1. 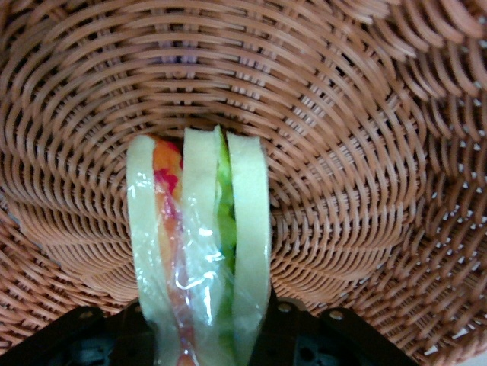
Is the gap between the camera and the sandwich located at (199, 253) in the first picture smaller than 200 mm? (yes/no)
Yes
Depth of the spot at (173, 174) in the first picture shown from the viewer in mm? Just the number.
96
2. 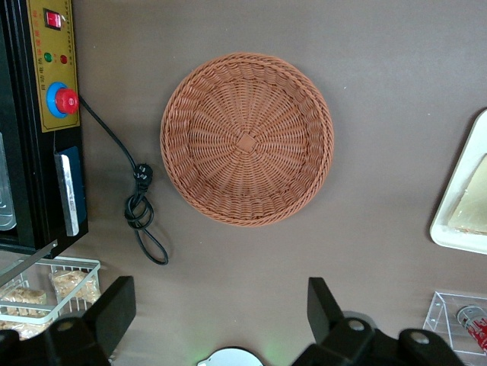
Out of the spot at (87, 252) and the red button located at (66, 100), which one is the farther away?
spot at (87, 252)
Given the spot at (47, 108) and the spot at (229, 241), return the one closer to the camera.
spot at (47, 108)
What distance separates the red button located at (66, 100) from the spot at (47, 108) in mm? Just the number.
31
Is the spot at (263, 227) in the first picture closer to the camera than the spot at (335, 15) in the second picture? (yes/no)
Yes
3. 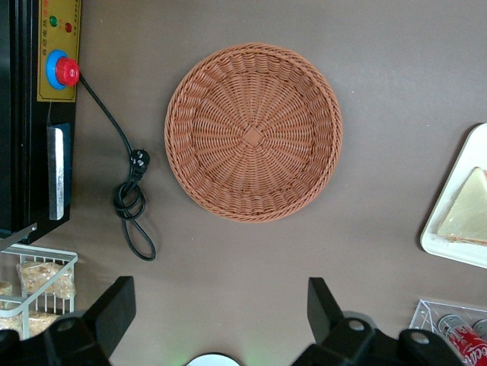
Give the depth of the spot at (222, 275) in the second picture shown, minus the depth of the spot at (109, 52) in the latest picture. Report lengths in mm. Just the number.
140
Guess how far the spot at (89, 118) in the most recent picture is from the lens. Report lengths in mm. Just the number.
537
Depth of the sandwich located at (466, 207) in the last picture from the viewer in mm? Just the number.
558
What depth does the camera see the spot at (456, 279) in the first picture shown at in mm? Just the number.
139
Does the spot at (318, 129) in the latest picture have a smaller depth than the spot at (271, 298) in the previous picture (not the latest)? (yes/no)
Yes
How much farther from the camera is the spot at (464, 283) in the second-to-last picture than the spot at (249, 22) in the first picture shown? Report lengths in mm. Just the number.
495
